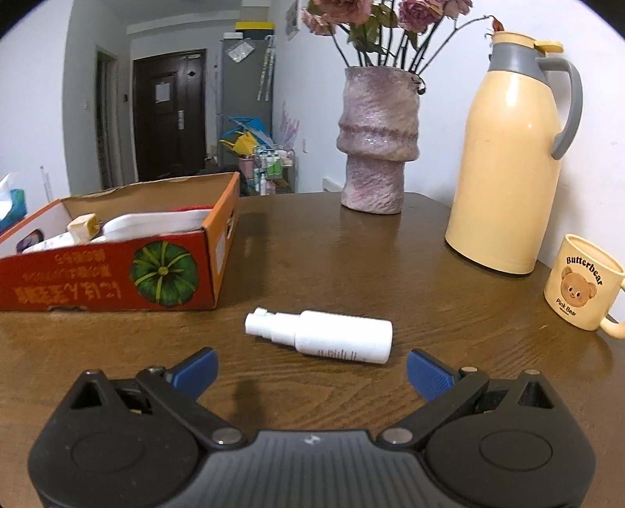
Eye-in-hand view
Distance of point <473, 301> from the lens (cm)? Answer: 25.5 cm
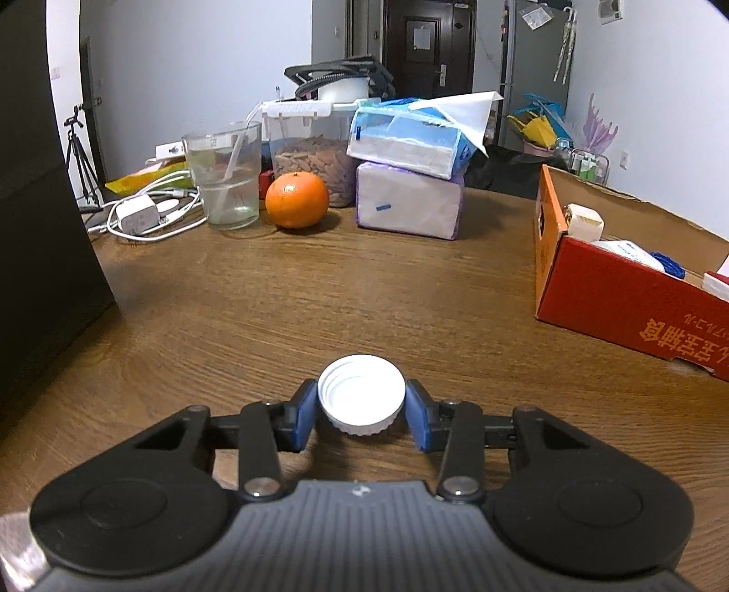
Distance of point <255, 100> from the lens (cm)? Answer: 222.7 cm
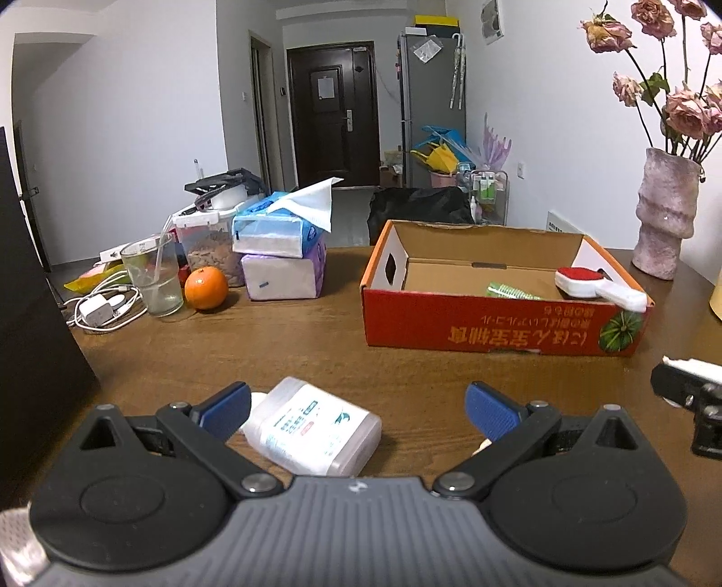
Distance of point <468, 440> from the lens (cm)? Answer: 24.4 cm
